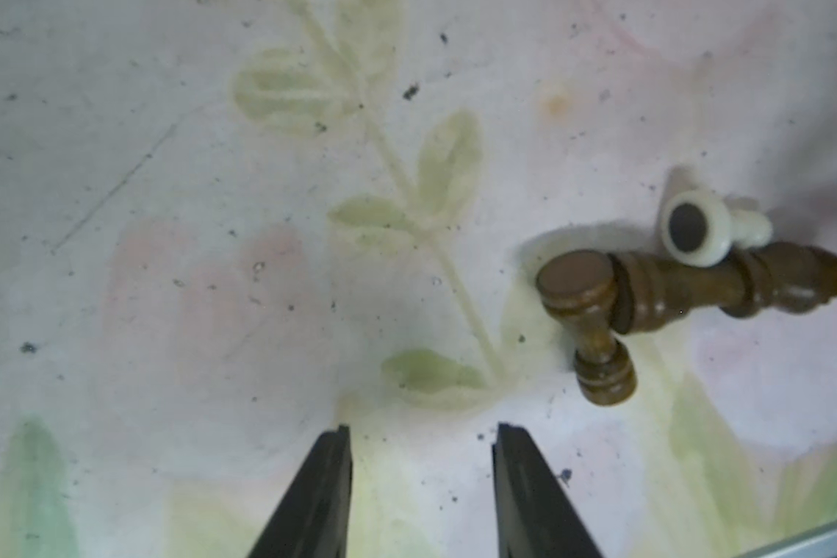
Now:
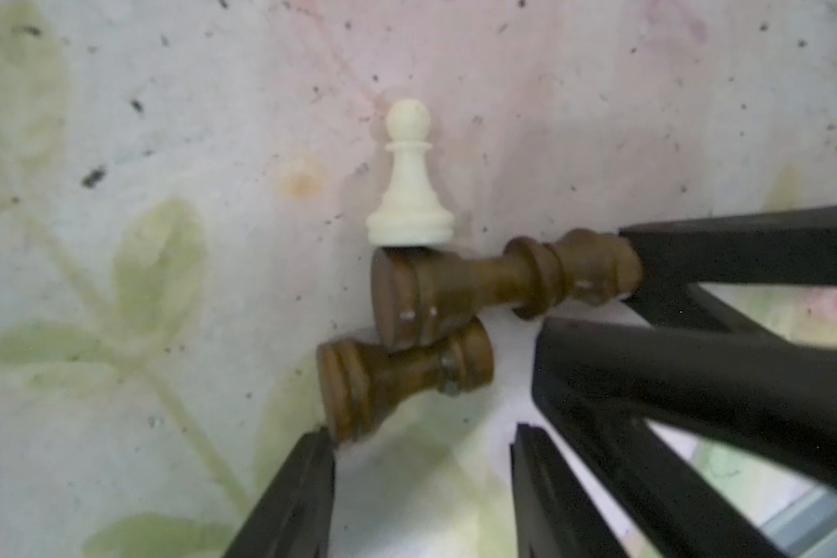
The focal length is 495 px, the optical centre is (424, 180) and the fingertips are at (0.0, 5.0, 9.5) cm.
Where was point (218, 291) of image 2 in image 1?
[487, 187]
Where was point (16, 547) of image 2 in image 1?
[341, 356]
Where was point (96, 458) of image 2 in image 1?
[395, 302]
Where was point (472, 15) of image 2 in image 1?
out of view
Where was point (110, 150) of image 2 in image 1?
[423, 71]
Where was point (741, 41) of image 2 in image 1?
out of view
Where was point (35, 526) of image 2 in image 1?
[354, 343]
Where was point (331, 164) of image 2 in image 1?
[581, 89]
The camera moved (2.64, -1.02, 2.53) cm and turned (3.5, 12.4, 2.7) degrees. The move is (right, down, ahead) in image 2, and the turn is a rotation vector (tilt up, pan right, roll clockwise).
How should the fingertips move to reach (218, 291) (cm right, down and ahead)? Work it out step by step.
Same point in image 1: (487, 187)
Lens distortion: small
With the camera's turn undone = (487, 187) rotated by (-3.5, -12.4, -2.7) degrees = (380, 217)
Disparity in x = 380 - 218 = 162 px
Pixels from centre = 380 - 424 = -44 px
Depth = (focal length * move right - pixels from centre * move ahead) / disparity = (495 * 2.64 - (-44) * 2.53) / 162 = (1306.8 - (-111.32)) / 162 = 1418.12 / 162 = 8.8 cm
Right of the camera: about -3.6 cm
Down from the camera: about 1.8 cm
From the fingertips = (right, down, depth) - fingertips = (-3.6, 1.8, 8.8) - (0.0, 5.0, 9.5) = (-3.6, -3.2, -0.7) cm
If I closed now, would that point be between the fingertips? no
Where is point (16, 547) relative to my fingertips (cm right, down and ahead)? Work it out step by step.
Same point in image 1: (341, 356)
Lens distortion: small
With the camera's turn undone = (341, 356) rotated by (-3.5, -12.4, -2.7) degrees = (231, 410)
Disparity in x = 231 - 16 = 215 px
Pixels from centre = 231 - 424 = -193 px
Depth = (focal length * move right - pixels from centre * move ahead) / disparity = (495 * 2.64 - (-193) * 2.53) / 215 = (1306.8 - (-488.29)) / 215 = 1795.09 / 215 = 8.3 cm
Right of the camera: about -6.8 cm
Down from the camera: about 5.8 cm
From the fingertips = (right, down, depth) - fingertips = (-6.8, 5.8, 8.3) - (0.0, 5.0, 9.5) = (-6.8, 0.8, -1.2) cm
If I closed now, would that point be between the fingertips? no
